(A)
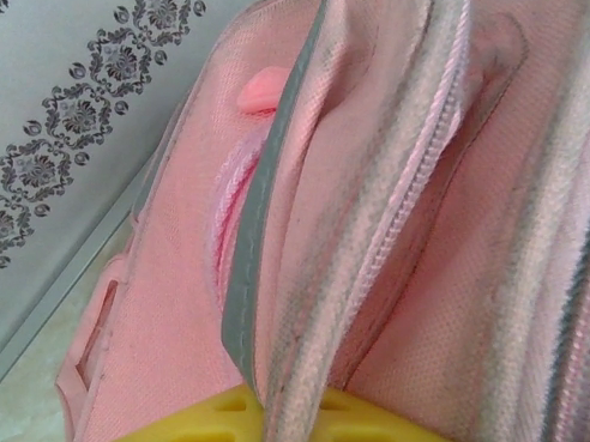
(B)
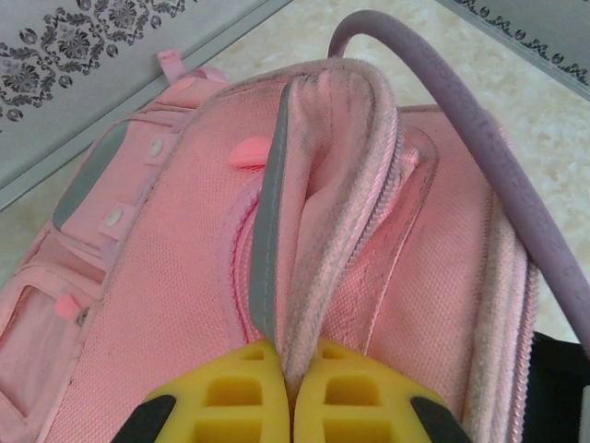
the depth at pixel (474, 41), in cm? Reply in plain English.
Along the camera's viewing axis, pixel (474, 41) is 45.7 centimetres out.
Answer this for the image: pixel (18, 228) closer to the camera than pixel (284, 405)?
no
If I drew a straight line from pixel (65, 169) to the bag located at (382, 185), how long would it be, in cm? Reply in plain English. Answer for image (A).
Taking depth into account, pixel (65, 169) and the bag located at (382, 185) are 41.8 centimetres apart.
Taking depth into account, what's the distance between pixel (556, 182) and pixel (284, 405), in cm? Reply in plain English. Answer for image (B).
The vector from pixel (556, 182) to pixel (284, 405) has a length of 44.5 centimetres.
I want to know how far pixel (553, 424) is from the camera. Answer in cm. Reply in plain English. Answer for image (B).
The camera is separated from pixel (553, 424) by 13.8 centimetres.
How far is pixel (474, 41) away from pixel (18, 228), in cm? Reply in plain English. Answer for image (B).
The vector from pixel (474, 41) to pixel (18, 228) has a length of 57.2 centimetres.
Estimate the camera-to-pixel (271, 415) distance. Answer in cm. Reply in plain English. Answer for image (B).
From where the picture was taken, pixel (271, 415) is about 5.9 centimetres away.
